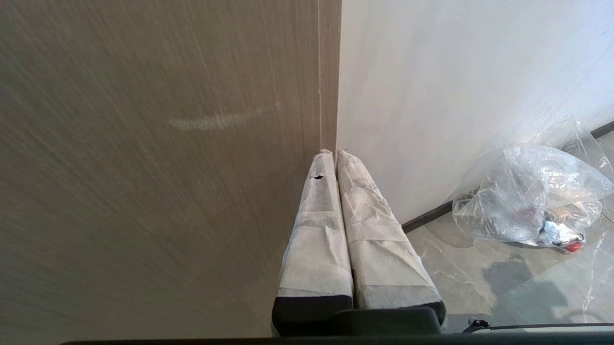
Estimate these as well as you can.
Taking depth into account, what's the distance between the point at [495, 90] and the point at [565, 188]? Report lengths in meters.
~0.350 m
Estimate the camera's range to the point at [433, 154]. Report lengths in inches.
Its depth is about 22.8 in.
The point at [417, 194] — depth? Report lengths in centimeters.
Depth: 69.3 cm.
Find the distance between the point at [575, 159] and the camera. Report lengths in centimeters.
69.5 cm, roughly.
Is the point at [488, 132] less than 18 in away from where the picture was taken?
no
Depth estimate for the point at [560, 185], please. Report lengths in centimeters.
About 66.6 cm.
